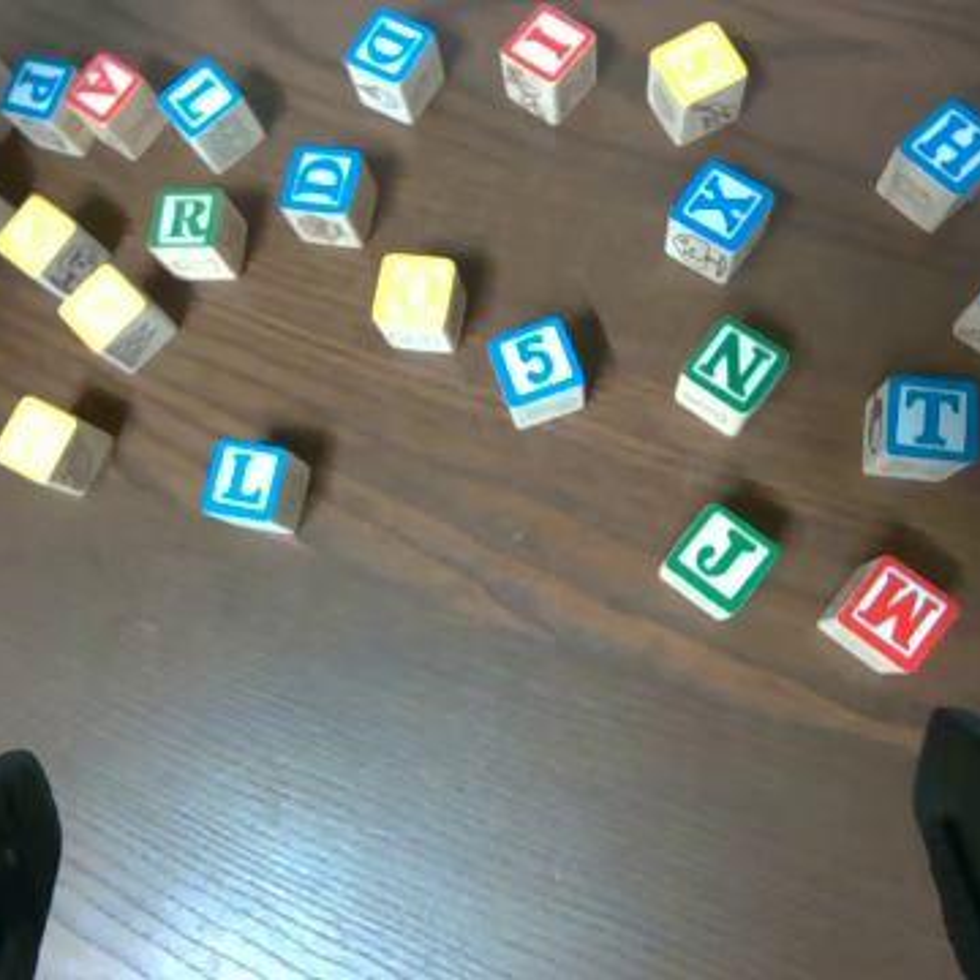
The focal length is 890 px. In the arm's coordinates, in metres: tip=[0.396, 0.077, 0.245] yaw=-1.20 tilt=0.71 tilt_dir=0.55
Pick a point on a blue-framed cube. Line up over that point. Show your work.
Blue-framed cube: pixel (924, 409)
Spot straight below the gripper: (560, 750)
Offset right in the picture ≈ 0.134 m
Offset up in the picture ≈ 0.118 m
Picture right, in the arm's axes = (cos(yaw), sin(yaw)) = (cos(-1.20), sin(-1.20)) = (0.362, -0.932)
Picture up, in the arm's axes = (-sin(yaw), cos(yaw)) = (0.932, 0.362)
Move = offset right × picture right + offset up × picture up = 0.134 × (0.362, -0.932) + 0.118 × (0.932, 0.362) = (0.158, -0.082) m
Target = tip + move = (0.396, 0.077) + (0.158, -0.082) = (0.554, -0.005) m
Length of the move = √(0.158² + (-0.082)²) = 0.178 m
Lined up already (within 0.02 m)? 0.178 ≥ 0.02, so no
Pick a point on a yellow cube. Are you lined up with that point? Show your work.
Yellow cube: pixel (417, 308)
Spot straight below the gripper: (560, 750)
Offset right in the picture ≈ -0.051 m
Offset up in the picture ≈ 0.169 m
Picture right, in the arm's axes = (cos(yaw), sin(yaw)) = (cos(-1.20), sin(-1.20)) = (0.362, -0.932)
Picture up, in the arm's axes = (-sin(yaw), cos(yaw)) = (0.932, 0.362)
Move = offset right × picture right + offset up × picture up = -0.051 × (0.362, -0.932) + 0.169 × (0.932, 0.362) = (0.139, 0.109) m
Target = tip + move = (0.396, 0.077) + (0.139, 0.109) = (0.535, 0.186) m
Length of the move = √(0.139² + 0.109²) = 0.177 m
Lined up (within 0.02 m)? 0.177 ≥ 0.02, so no
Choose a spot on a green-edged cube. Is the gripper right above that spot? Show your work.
Green-edged cube: pixel (720, 562)
Spot straight below the gripper: (560, 750)
Offset right in the picture ≈ 0.060 m
Offset up in the picture ≈ 0.065 m
Picture right, in the arm's axes = (cos(yaw), sin(yaw)) = (cos(-1.20), sin(-1.20)) = (0.362, -0.932)
Picture up, in the arm's axes = (-sin(yaw), cos(yaw)) = (0.932, 0.362)
Move = offset right × picture right + offset up × picture up = 0.060 × (0.362, -0.932) + 0.065 × (0.932, 0.362) = (0.082, -0.032) m
Target = tip + move = (0.396, 0.077) + (0.082, -0.032) = (0.478, 0.045) m
Length of the move = √(0.082² + (-0.032)²) = 0.088 m
Lined up (within 0.02 m)? 0.088 ≥ 0.02, so no
